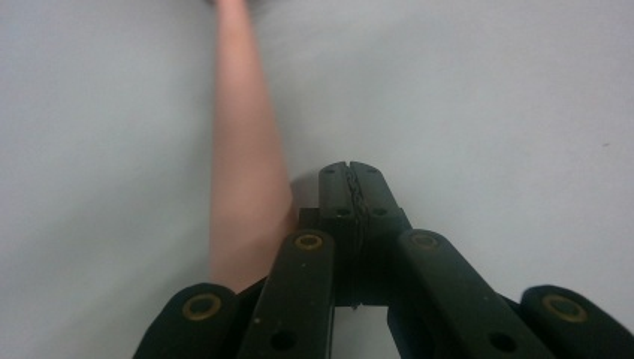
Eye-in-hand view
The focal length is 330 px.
Guess how far the pink handle at (244,150) is from the lens. Answer in centimeters. No need to be exact. Answer: 10cm
Guess how far the surface at (556,255) is from the lens. Answer in centimeters. No need to be exact. Answer: 11cm
Guess how far the surface at (589,160) is from the lens. Answer in centimeters. No need to be exact. Answer: 12cm
Guess how far the surface at (232,62) is from the lens. Answer in centimeters. No need to be exact. Answer: 10cm
